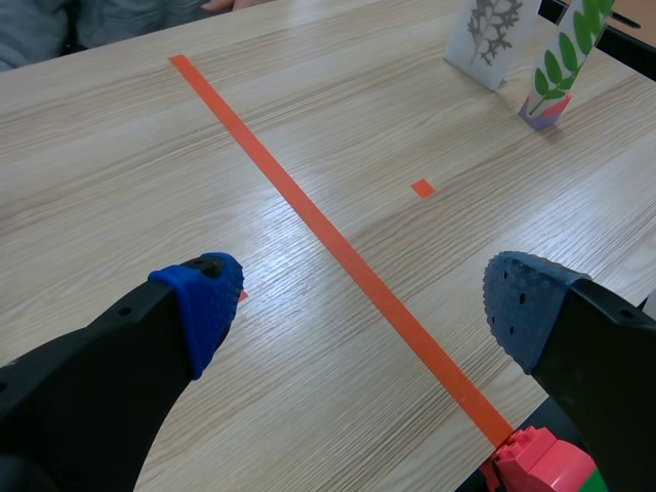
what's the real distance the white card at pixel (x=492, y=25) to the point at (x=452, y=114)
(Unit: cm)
~11.4 cm
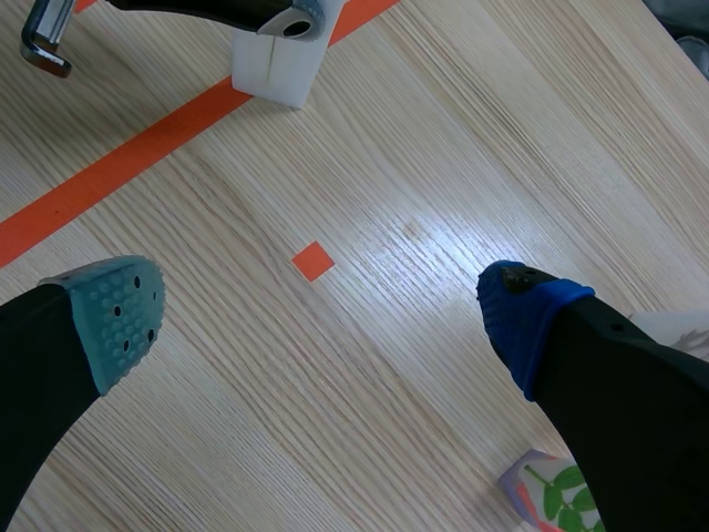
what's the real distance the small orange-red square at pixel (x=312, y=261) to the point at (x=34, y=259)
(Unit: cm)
~15.2 cm
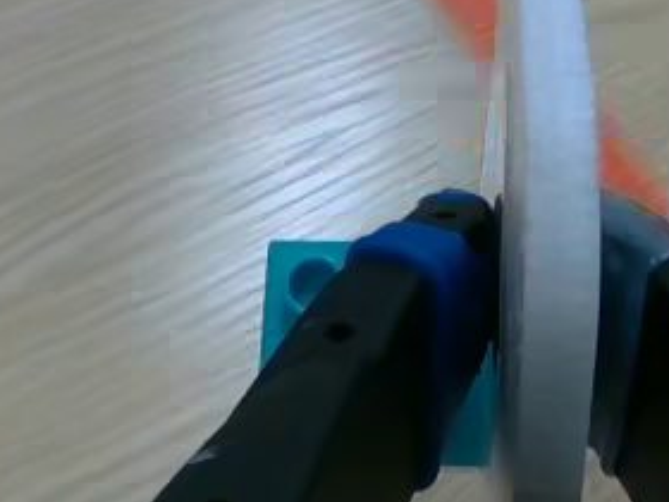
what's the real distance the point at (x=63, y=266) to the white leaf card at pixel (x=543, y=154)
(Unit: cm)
~13.9 cm
